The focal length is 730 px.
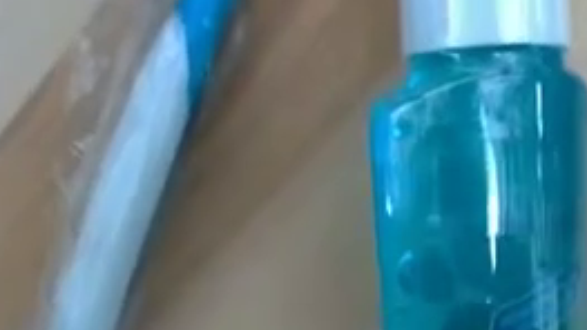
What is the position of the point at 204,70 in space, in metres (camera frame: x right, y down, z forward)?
(-0.012, -0.013, 0.112)

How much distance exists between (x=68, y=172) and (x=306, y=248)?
0.126 feet

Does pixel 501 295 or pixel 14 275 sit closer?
pixel 501 295

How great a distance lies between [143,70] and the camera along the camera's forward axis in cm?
11.3

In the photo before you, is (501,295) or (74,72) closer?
(501,295)

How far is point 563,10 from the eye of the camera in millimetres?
91

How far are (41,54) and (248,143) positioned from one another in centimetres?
3.4

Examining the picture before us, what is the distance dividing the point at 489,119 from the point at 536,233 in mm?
15

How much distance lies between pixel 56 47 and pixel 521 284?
7.9 cm

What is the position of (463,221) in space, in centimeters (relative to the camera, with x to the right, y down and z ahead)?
(2.1, 0.7, 8.7)

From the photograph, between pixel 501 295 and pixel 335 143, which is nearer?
pixel 501 295

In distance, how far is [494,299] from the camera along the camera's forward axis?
0.282ft

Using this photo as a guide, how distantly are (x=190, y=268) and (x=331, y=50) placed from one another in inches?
1.60

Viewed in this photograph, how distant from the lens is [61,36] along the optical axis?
0.396ft

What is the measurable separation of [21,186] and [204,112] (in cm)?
3.1

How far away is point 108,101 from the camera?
0.390ft

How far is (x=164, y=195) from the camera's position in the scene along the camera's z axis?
119mm

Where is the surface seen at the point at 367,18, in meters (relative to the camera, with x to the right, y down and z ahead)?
(0.012, -0.022, 0.113)

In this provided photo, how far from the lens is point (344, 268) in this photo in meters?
0.114

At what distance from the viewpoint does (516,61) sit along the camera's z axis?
0.087 meters

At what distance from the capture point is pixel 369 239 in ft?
0.372
